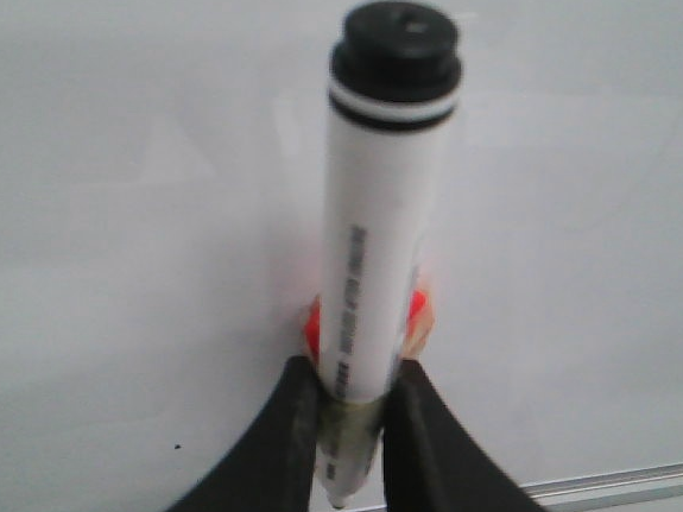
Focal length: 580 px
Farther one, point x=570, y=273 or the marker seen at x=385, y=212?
point x=570, y=273
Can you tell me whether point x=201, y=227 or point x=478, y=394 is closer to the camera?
point x=201, y=227
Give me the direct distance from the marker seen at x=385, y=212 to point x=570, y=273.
approx. 7.4 centimetres
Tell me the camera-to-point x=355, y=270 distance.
approx. 7.6 centimetres
